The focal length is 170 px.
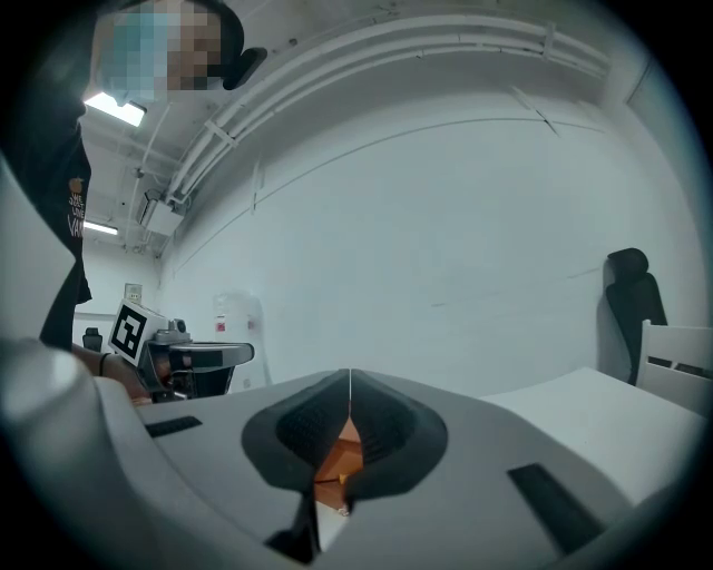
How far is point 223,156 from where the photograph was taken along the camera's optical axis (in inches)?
48.35

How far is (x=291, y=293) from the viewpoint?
39.51 inches

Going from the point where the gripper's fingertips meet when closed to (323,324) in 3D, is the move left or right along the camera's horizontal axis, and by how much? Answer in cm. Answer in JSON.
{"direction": "left", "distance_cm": 17.1}

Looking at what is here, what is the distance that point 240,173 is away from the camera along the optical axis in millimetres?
1538

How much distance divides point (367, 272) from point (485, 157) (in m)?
0.938

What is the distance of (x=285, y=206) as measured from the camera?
1.129 m

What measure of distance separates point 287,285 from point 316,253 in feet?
0.926

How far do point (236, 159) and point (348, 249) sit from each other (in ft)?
7.476

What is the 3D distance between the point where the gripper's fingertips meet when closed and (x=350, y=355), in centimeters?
77.3

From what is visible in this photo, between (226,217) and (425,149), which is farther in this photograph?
(226,217)

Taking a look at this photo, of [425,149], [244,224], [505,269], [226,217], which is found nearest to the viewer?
[505,269]

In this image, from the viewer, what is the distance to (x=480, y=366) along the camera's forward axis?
23.17 inches

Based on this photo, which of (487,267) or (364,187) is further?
(364,187)

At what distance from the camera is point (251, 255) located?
47.64 inches

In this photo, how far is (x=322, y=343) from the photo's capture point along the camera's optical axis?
0.883 metres

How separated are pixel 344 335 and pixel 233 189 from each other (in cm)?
203.5

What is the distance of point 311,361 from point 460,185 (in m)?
1.249

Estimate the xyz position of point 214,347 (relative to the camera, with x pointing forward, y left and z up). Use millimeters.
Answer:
(159, 170, -76)

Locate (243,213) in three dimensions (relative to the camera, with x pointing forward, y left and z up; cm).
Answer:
(135.7, 107.3, 68.0)

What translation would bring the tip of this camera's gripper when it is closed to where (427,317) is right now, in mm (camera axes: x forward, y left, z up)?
(601, -322, -95)

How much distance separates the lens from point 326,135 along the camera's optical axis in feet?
3.633

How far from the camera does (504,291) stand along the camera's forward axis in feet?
1.945

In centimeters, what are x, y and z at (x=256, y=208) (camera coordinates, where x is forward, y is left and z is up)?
(127.7, 87.1, 66.6)

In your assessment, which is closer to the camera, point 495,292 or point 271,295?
point 495,292

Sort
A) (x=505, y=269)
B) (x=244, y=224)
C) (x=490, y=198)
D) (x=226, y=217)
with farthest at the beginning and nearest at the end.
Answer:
1. (x=226, y=217)
2. (x=244, y=224)
3. (x=490, y=198)
4. (x=505, y=269)

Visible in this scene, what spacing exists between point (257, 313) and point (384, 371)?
3.053ft

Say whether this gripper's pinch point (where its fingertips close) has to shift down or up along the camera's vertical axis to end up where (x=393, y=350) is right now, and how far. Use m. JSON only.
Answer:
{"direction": "down", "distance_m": 0.251}
